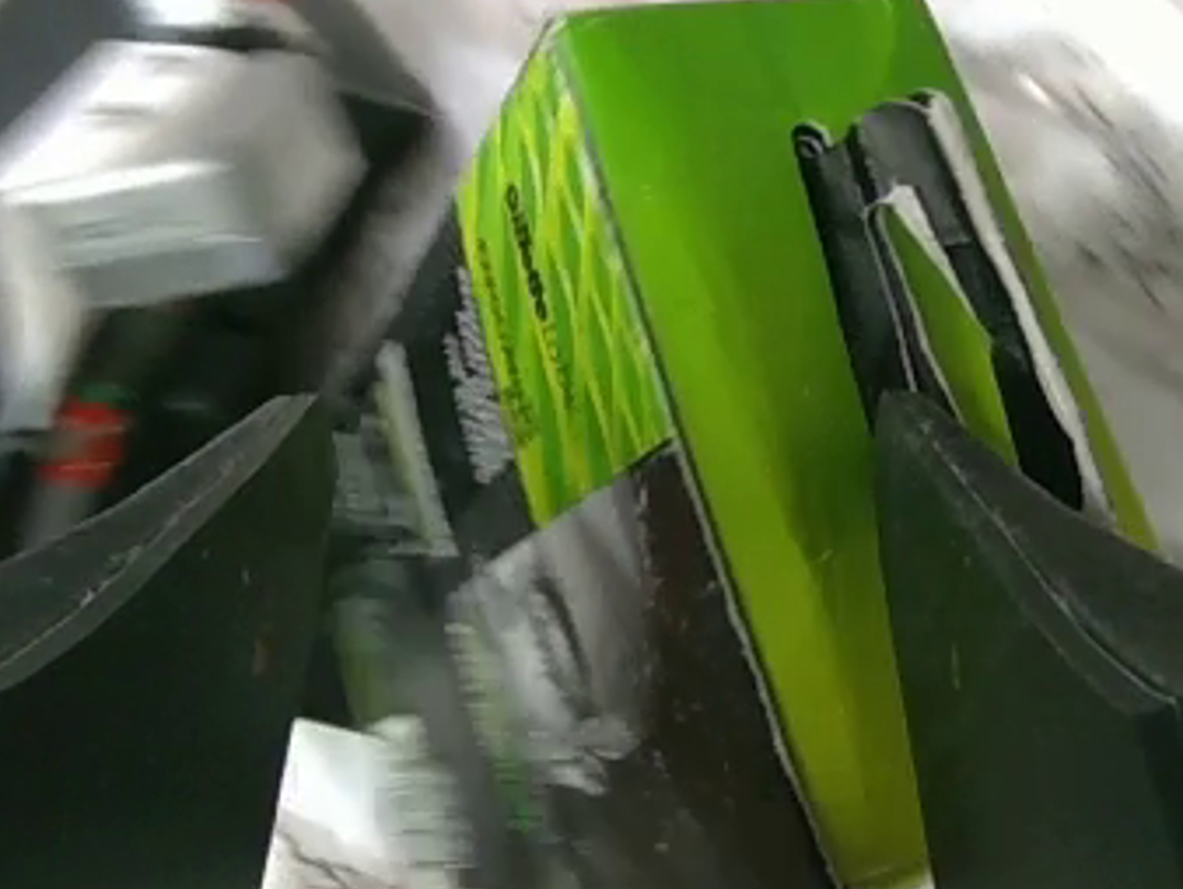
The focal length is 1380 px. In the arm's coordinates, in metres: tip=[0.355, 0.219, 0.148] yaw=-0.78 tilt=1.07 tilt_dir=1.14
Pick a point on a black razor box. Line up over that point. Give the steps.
Black razor box: pixel (663, 278)
Going straight down, the gripper lands at: (625, 429)
Gap right in the image ≈ 0.007 m
Gap up in the image ≈ 0.017 m
Image right, in the arm's axes = (cos(yaw), sin(yaw)) = (cos(-0.78), sin(-0.78)) = (0.711, -0.703)
Image up, in the arm's axes = (-sin(yaw), cos(yaw)) = (0.703, 0.711)
Move = gap right × image right + gap up × image up = 0.007 × (0.711, -0.703) + 0.017 × (0.703, 0.711) = (0.017, 0.007) m
Target = tip + move = (0.355, 0.219) + (0.017, 0.007) = (0.372, 0.226) m
Length of the move = √(0.017² + 0.007²) = 0.018 m
Lined up before the move (within 0.02 m)? 0.018 < 0.02, so yes
